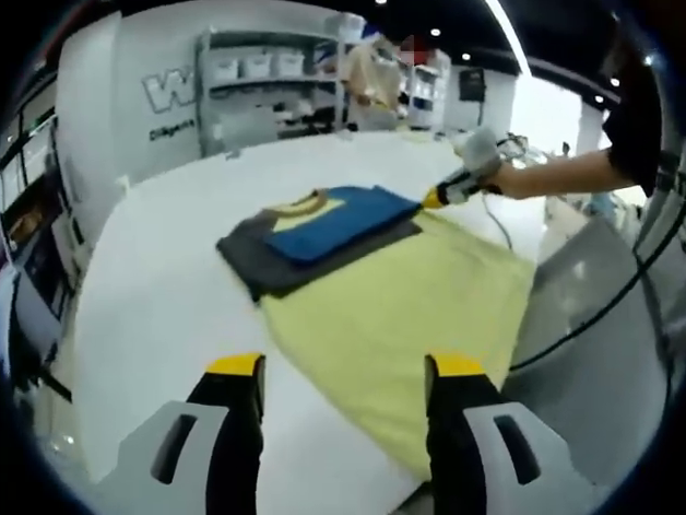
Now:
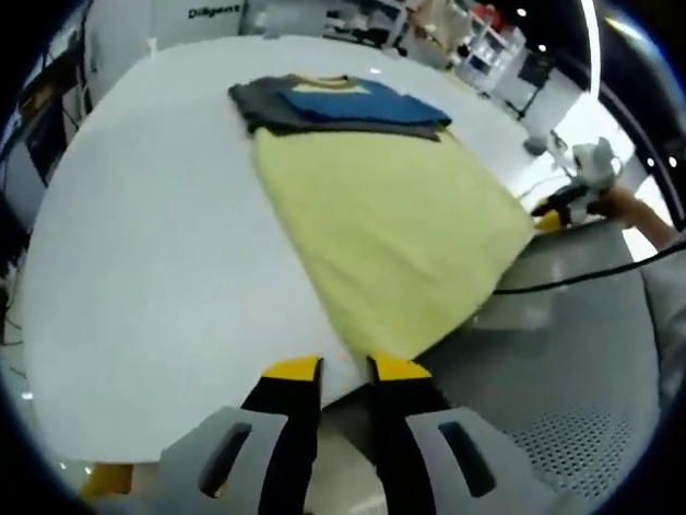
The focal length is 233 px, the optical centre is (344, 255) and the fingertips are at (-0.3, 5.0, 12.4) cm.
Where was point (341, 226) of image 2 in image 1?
[369, 376]
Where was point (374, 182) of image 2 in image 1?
[380, 315]
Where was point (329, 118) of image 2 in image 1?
[319, 258]
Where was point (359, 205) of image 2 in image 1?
[376, 347]
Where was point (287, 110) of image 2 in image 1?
[281, 264]
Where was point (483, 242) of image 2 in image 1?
[492, 321]
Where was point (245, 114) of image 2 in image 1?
[243, 279]
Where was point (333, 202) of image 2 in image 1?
[354, 355]
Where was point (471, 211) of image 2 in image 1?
[473, 296]
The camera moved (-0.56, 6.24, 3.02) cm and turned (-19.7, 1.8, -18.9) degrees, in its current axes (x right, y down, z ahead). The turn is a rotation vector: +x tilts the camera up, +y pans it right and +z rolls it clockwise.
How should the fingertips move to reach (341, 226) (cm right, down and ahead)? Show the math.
Same point in image 1: (369, 376)
Lens distortion: too large to triangulate
Depth by eye: about 17.9 cm
Right of the camera = (x - centre x) * depth / focal length = (341 - 344) * 17.9 / 233 = -0.2 cm
Down from the camera = (y - centre y) * depth / focal length = (226 - 255) * 17.9 / 233 = -2.2 cm
From the fingertips = (right, down, depth) - fingertips = (-0.2, -2.2, 17.9) - (-0.3, 5.0, 12.4) = (0.1, -7.2, 5.5) cm
Would closing now pinch that exact spot? no
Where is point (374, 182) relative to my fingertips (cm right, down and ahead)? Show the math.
Same point in image 1: (380, 315)
Lens distortion: too large to triangulate
Depth by eye: about 21.7 cm
Right of the camera: about 2.9 cm
Down from the camera: about -7.1 cm
From the fingertips = (right, down, depth) - fingertips = (2.9, -7.1, 21.7) - (-0.3, 5.0, 12.4) = (3.2, -12.1, 9.3) cm
Would closing now pinch that exact spot? no
